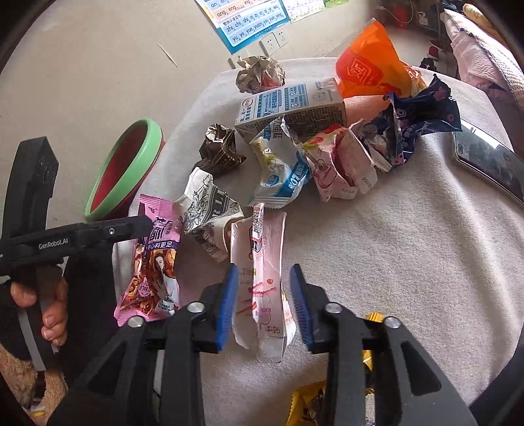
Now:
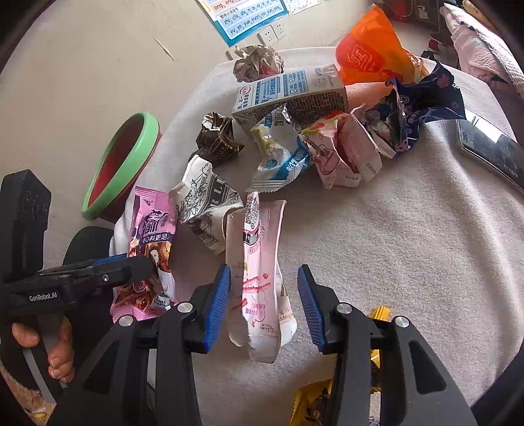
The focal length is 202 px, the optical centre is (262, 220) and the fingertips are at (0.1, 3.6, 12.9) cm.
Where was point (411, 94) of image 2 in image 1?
[407, 107]
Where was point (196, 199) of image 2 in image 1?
[198, 210]
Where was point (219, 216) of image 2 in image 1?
[220, 226]
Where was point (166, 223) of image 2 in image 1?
[170, 231]
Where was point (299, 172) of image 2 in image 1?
[300, 189]
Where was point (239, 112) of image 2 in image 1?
[242, 125]
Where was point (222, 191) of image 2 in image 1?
[223, 202]
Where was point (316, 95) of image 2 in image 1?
[316, 110]
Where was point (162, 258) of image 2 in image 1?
[167, 264]
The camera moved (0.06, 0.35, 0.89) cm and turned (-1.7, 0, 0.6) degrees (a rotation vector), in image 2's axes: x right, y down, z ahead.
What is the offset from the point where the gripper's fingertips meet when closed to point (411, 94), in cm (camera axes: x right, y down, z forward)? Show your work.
Same point in image 1: (407, 107)
Lens distortion: too large to triangulate
Depth by eye ≈ 11.0 cm
Right of the camera ≈ 12.7 cm
Down from the camera ≈ -10.8 cm
Offset = (right, down, depth) - fingertips = (12.7, -10.8, 11.0) - (0.1, 3.6, 12.9) = (12.6, -14.4, -1.9) cm
Between the fingers? no
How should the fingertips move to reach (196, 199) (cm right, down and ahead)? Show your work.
Same point in image 1: (198, 210)
Lens distortion: small
With the camera's turn undone = (198, 210) rotated by (1.7, 0, -0.6) degrees = (198, 205)
Shift in y = 205 - 199 = 6 px, too small to triangulate
Depth by eye ≈ 15.3 cm
Right of the camera ≈ -5.3 cm
Down from the camera ≈ -1.7 cm
Offset = (right, down, depth) - fingertips = (-5.3, -1.7, 15.3) - (0.1, 3.6, 12.9) = (-5.4, -5.3, 2.4) cm
Between the fingers? no
